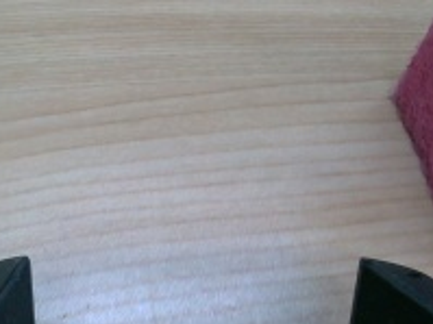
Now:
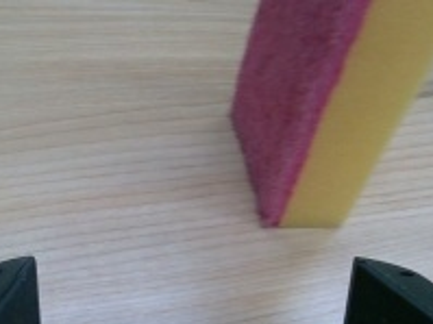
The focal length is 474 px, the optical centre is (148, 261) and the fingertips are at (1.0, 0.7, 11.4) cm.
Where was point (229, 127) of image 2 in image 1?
[394, 115]
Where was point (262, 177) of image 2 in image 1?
out of view
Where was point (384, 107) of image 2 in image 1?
out of view
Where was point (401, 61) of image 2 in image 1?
out of view
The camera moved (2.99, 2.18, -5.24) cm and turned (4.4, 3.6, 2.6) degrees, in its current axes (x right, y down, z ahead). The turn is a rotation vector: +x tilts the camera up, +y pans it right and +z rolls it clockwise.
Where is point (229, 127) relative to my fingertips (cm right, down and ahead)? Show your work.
Match in image 1: (394, 115)
Lens distortion: small
Corrected for the turn = (394, 115) rotated by (-4.4, -3.6, -2.6) degrees = (347, 148)
Parallax in x = 347 - 229 = 118 px
Pixels from centre = 347 - 148 = 199 px
Depth = (focal length * move right - pixels from centre * move ahead) / parallax = (474 * 2.99 - 199 * (-5.24)) / 118 = (1417.26 - (-1042.76)) / 118 = 2460.02 / 118 = 20.8 cm
Right of the camera = (x - centre x) * depth / focal length = (229 - 148) * 20.8 / 474 = 3.6 cm
Down from the camera = (y - centre y) * depth / focal length = (127 - 261) * 20.8 / 474 = -5.9 cm
From the fingertips = (right, down, depth) - fingertips = (3.6, -5.9, 20.8) - (1.0, 0.7, 11.4) = (2.6, -6.6, 9.4) cm
Between the fingers? no
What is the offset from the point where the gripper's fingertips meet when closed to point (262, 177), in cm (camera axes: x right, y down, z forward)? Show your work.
Match in image 1: out of view, so can't triangulate
Estimated depth: about 17.4 cm
Right of the camera = (x - centre x) * depth / focal length = (262 - 148) * 17.4 / 474 = 4.2 cm
Down from the camera = (y - centre y) * depth / focal length = (177 - 261) * 17.4 / 474 = -3.1 cm
From the fingertips = (right, down, depth) - fingertips = (4.2, -3.1, 17.4) - (1.0, 0.7, 11.4) = (3.2, -3.8, 6.0) cm
Between the fingers? no
